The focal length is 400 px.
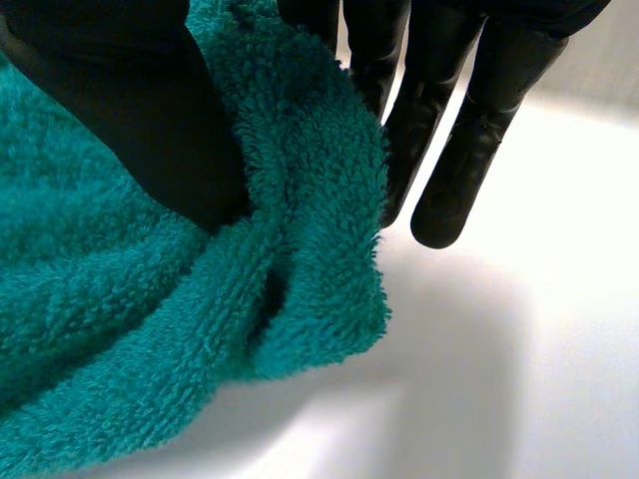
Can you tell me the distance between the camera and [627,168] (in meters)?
0.35

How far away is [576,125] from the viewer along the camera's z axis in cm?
44.5

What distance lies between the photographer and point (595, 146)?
1.292 ft

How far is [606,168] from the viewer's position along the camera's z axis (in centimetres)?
34.9

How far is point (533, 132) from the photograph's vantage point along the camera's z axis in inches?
16.42

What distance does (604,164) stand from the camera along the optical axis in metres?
0.35

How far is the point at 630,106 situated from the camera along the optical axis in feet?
1.54

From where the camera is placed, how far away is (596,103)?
19.20 inches

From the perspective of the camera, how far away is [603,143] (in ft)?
1.31
